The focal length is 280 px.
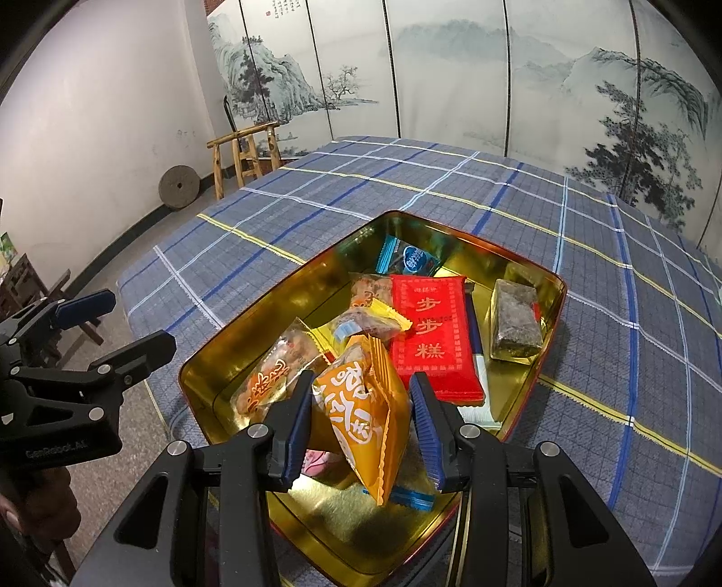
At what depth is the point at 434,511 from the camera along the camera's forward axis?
12.6 cm

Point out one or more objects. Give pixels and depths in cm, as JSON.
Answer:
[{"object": "brown block", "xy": [515, 323], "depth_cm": 17.7}, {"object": "small blue packet", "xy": [409, 260], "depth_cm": 24.1}, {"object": "orange packet", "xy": [361, 407], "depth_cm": 8.9}, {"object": "red packet", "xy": [429, 334], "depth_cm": 18.0}]

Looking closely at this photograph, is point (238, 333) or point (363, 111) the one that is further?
point (363, 111)

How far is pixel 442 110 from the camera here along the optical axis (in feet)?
2.998

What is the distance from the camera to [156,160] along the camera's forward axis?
2.010 m

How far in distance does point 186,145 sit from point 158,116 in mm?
515

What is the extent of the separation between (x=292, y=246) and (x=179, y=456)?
291 mm

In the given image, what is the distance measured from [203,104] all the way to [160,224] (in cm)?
141.2

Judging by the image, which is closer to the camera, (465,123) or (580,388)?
(580,388)

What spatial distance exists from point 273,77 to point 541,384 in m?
1.957

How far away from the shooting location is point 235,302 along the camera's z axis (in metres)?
0.270

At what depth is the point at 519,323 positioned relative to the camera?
17.7cm

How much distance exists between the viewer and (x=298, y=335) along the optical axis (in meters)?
0.189

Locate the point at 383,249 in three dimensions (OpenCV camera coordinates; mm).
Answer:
(20, -52, 254)

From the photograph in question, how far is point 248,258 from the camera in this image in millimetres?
322

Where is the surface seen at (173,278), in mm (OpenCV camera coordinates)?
(-261, -38, 322)

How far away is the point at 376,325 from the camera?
174 mm
